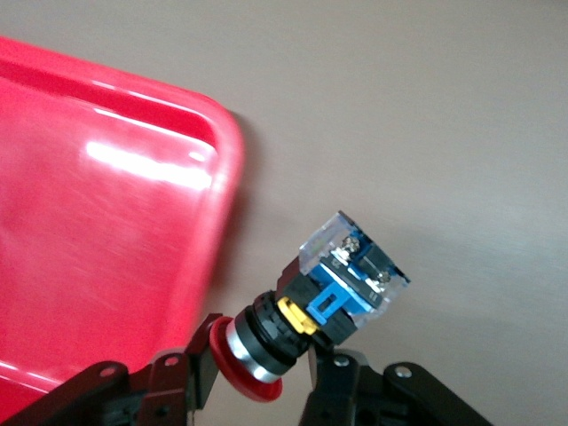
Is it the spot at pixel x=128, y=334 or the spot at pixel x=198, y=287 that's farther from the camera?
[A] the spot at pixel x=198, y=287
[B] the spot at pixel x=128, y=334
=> B
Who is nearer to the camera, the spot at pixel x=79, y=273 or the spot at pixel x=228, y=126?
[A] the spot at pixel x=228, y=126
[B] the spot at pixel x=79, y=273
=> A
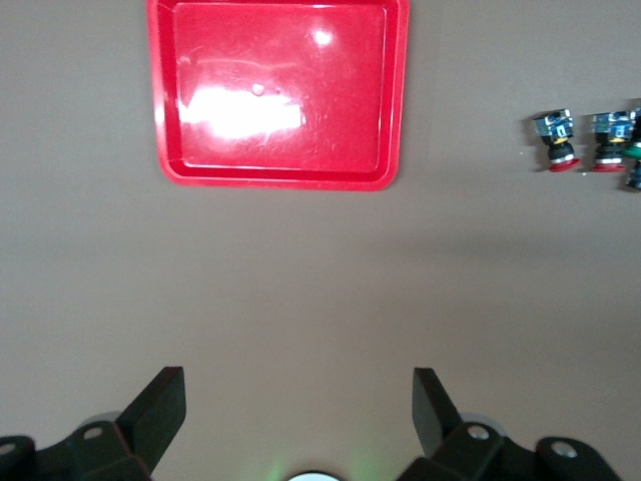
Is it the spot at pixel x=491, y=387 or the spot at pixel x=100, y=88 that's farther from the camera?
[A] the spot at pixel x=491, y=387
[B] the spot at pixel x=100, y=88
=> A
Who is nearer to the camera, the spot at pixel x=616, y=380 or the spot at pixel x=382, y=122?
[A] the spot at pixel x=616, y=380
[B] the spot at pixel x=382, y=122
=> B
